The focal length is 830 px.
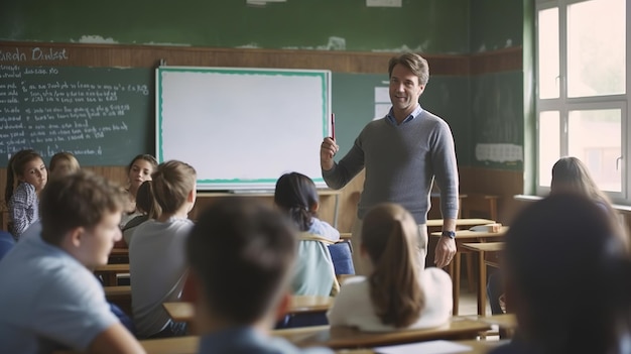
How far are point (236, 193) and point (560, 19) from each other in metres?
3.06

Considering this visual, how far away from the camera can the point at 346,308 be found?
7.89 feet

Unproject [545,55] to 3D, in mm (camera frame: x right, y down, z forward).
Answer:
(1954, -1026, 7004)

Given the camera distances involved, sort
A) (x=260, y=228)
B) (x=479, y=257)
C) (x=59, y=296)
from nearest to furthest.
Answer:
(x=260, y=228), (x=59, y=296), (x=479, y=257)

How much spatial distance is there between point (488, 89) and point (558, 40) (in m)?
0.94

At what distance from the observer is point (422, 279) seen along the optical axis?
246 cm

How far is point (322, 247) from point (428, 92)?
15.8 ft

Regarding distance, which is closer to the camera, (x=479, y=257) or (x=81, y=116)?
(x=479, y=257)

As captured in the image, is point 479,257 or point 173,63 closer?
point 479,257

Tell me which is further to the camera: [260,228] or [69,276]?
[69,276]

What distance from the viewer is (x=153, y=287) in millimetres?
3172

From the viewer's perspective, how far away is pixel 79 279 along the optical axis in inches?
79.6

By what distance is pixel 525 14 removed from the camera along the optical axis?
7035mm

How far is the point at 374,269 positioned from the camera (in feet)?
7.91

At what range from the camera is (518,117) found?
281 inches

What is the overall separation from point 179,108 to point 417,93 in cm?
344

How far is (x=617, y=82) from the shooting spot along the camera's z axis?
627cm

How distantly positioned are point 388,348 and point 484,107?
577 cm

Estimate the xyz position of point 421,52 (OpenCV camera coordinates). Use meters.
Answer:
(0.99, -1.16, 7.71)

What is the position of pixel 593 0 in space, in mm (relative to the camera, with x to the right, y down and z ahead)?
(2174, -1381, 6461)

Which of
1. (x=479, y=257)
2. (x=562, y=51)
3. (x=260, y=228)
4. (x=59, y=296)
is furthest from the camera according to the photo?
(x=562, y=51)

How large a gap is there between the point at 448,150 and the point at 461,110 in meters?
4.09

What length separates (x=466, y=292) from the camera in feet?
23.4
